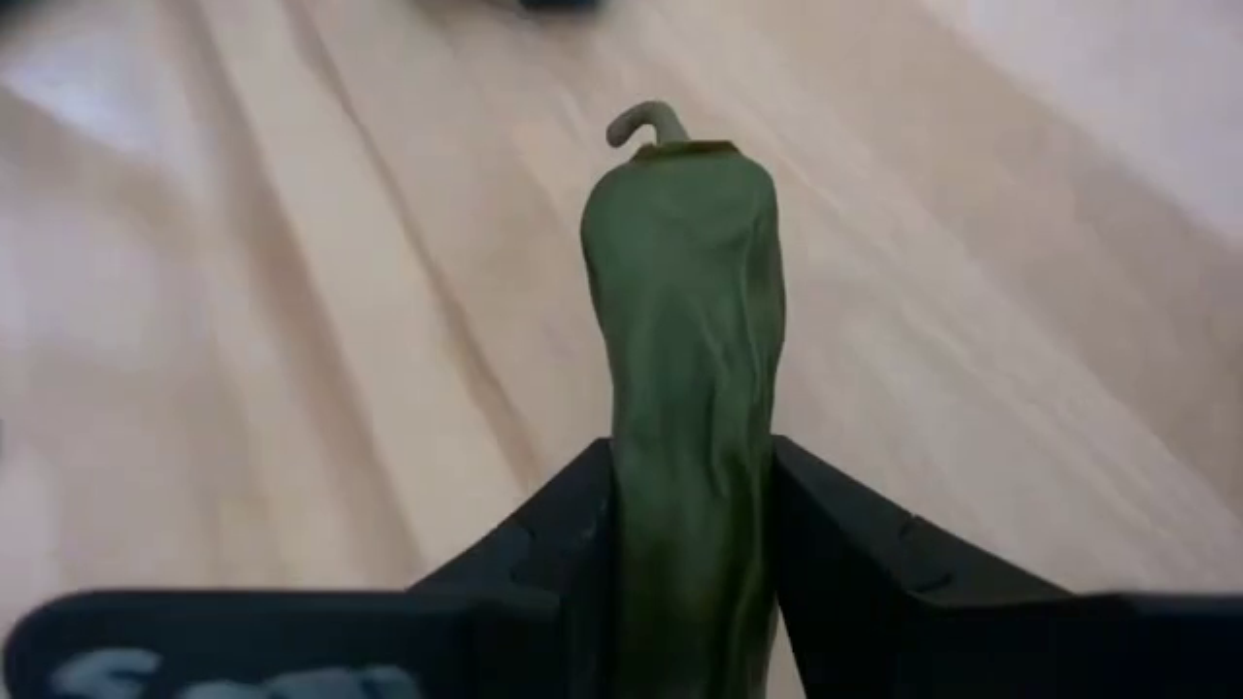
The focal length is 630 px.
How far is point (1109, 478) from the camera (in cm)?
15.2
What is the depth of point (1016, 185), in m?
0.18
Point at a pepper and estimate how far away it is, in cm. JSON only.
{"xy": [680, 214], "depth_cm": 9.9}
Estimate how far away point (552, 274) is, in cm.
21.3
